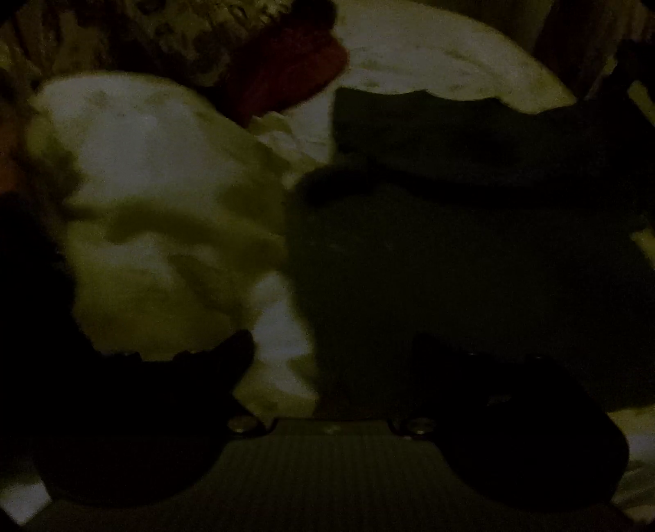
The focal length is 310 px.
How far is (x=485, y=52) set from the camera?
1.923ft

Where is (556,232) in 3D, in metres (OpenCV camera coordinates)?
(0.272, -0.034, 0.292)

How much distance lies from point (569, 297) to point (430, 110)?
1.142ft

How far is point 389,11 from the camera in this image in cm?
70.7

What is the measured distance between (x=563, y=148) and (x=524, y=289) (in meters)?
0.297

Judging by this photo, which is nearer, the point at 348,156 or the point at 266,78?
the point at 348,156

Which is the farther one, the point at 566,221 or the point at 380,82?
the point at 380,82

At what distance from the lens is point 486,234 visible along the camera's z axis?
291mm

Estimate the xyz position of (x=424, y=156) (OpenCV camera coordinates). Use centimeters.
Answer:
(10.9, -12.4, 33.2)

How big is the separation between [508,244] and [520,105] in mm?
409

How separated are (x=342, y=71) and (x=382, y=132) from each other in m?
0.295

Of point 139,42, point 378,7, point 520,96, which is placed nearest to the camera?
point 139,42

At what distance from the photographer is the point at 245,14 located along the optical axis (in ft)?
1.188

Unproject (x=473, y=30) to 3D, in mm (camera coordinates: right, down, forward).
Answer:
(445, -722, 664)

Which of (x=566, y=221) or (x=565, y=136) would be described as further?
(x=565, y=136)

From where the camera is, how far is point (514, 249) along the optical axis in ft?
0.921

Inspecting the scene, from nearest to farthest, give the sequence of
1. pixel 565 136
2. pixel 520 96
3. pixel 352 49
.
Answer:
pixel 565 136 → pixel 520 96 → pixel 352 49

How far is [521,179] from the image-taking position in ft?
0.992

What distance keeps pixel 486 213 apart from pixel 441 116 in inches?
8.42

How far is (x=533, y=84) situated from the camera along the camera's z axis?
515 mm

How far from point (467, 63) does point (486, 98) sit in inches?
6.40

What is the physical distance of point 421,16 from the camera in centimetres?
70.8

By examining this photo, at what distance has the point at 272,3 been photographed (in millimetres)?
386
